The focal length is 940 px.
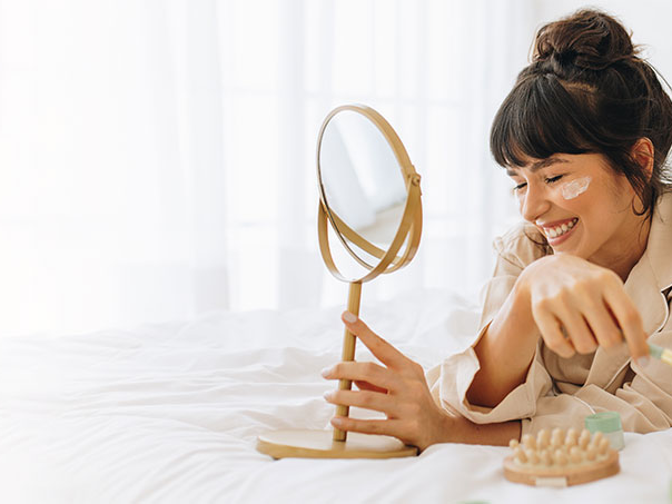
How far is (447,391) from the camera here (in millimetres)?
1144

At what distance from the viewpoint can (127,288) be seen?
2.67 meters

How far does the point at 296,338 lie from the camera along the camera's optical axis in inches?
72.5

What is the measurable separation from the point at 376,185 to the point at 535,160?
0.27 metres

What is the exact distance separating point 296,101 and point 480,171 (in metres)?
0.92

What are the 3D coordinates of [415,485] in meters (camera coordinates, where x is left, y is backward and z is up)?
(-0.07, -0.82, -0.20)

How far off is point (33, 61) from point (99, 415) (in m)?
1.54

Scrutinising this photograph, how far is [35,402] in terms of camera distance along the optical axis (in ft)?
4.29

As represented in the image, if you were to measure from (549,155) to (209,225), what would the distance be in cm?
170

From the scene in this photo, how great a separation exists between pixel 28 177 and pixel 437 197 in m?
1.53

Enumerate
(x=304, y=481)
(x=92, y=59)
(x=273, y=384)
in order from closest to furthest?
(x=304, y=481) < (x=273, y=384) < (x=92, y=59)

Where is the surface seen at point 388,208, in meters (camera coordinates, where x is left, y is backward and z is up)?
(-0.06, -1.04, 0.05)

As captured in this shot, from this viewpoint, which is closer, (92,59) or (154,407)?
(154,407)

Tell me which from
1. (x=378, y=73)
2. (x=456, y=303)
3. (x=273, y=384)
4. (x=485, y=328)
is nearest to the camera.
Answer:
(x=485, y=328)

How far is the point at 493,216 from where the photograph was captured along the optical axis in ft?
11.9

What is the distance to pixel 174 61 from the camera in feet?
8.92

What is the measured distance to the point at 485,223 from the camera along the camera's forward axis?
3.58 m

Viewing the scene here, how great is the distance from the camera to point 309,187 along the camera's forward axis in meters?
3.03

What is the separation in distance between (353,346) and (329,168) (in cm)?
21

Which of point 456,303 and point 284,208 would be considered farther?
point 284,208

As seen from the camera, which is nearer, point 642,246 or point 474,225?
point 642,246

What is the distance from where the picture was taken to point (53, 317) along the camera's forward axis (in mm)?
2552

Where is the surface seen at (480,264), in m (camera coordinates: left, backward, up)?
(-0.55, -3.59, -0.05)
